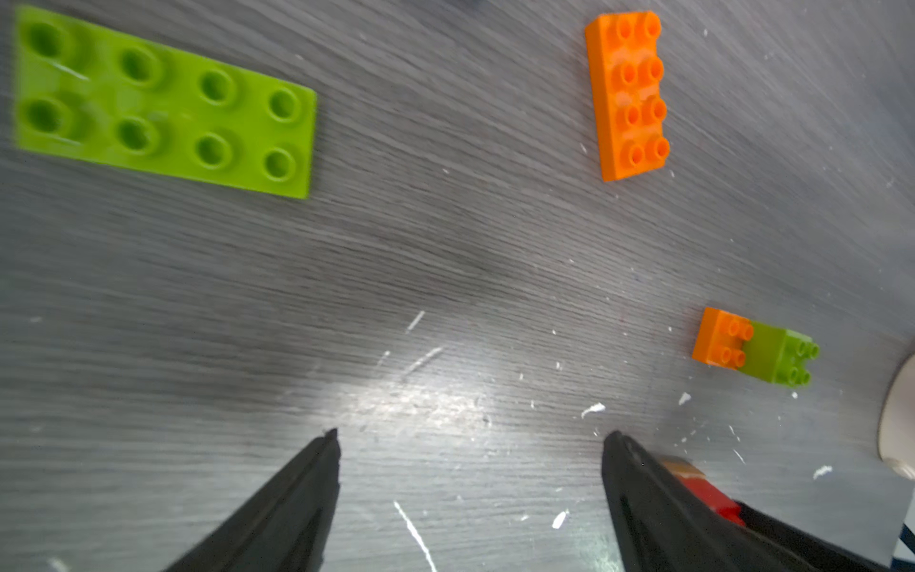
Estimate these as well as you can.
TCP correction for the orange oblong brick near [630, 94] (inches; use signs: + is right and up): (+2.9, +3.6)
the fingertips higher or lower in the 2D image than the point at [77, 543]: higher
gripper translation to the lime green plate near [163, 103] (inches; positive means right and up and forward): (-3.1, +3.5, +1.2)
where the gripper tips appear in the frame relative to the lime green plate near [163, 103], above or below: below
